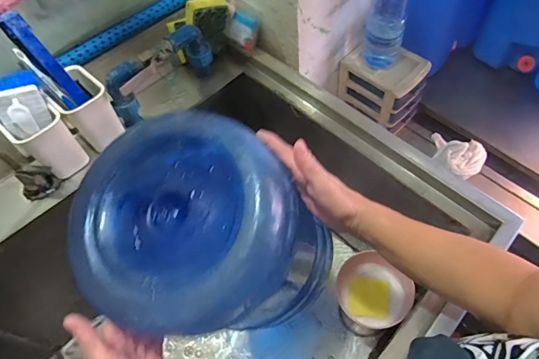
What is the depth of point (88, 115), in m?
0.59
